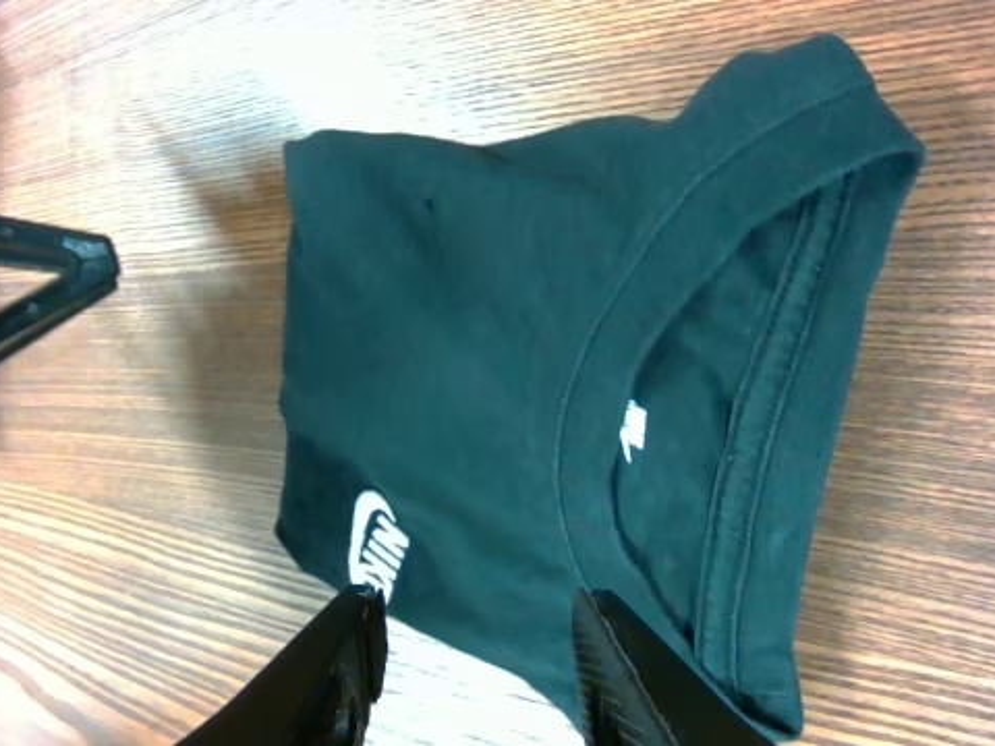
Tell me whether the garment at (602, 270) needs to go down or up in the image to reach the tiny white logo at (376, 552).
Down
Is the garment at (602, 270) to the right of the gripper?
Yes
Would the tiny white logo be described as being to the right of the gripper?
No
